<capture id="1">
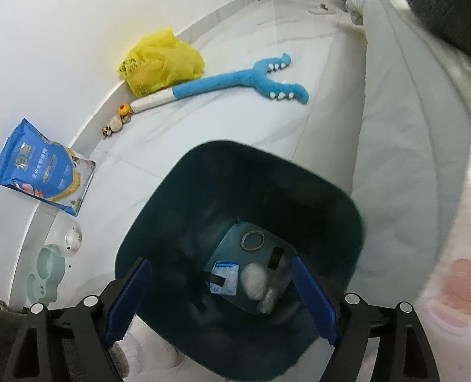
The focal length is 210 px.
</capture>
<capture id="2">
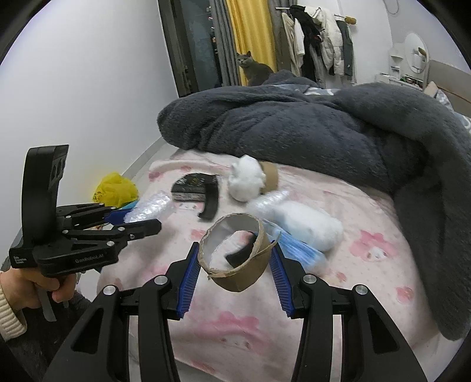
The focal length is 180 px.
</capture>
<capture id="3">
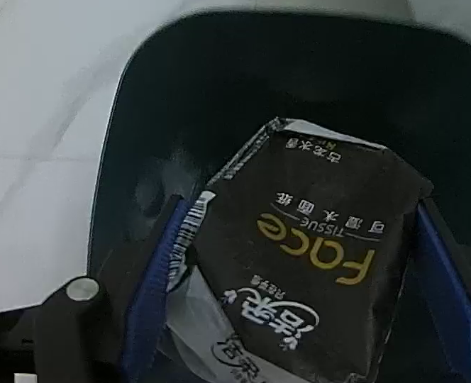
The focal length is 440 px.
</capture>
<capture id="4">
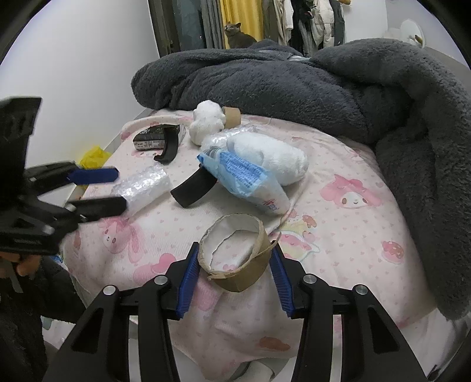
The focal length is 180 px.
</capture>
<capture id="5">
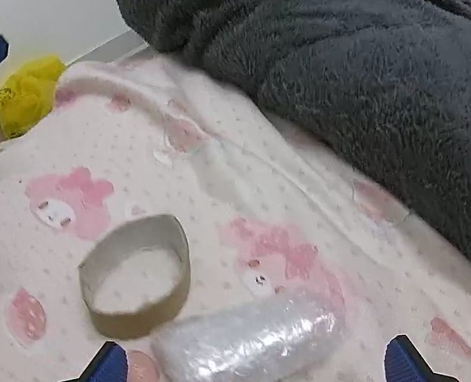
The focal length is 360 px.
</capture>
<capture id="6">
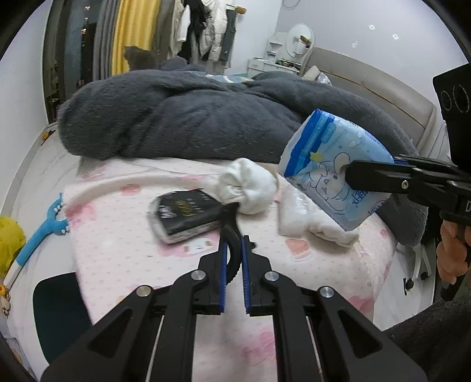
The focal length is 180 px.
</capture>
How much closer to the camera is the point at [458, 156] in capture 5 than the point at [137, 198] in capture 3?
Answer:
79mm.
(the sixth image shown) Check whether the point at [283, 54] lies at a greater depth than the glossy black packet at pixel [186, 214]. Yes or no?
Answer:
Yes.
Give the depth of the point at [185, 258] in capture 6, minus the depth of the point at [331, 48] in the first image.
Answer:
-583mm.
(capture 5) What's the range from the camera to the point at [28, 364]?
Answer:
126mm.
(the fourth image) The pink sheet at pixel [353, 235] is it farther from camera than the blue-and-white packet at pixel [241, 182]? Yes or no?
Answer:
Yes.
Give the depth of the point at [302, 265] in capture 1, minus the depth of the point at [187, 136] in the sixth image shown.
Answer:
-169mm.
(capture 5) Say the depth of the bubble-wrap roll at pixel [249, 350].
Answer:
116mm.
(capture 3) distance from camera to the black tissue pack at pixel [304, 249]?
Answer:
106mm.
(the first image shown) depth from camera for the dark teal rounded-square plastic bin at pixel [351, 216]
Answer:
187mm.
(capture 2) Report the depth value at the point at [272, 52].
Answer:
1434mm.
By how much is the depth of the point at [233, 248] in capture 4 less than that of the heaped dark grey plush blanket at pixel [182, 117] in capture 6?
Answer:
135mm.
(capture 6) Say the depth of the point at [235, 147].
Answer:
289mm.
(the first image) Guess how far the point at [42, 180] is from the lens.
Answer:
427mm.
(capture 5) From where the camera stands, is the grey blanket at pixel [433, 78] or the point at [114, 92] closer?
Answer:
The grey blanket at pixel [433, 78].
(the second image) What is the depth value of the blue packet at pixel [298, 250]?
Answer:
130mm.
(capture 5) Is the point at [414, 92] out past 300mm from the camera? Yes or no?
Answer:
No.
